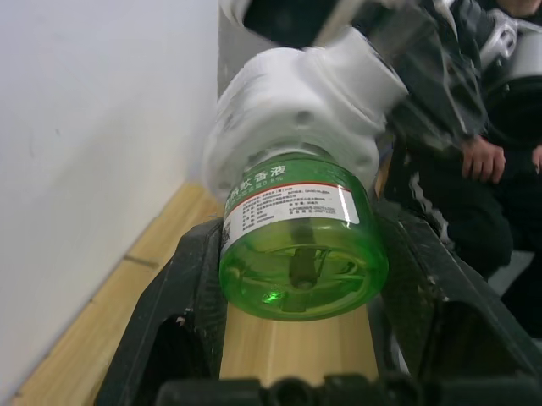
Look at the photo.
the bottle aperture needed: 3.7 centimeters
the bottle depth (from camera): 7.1 centimeters
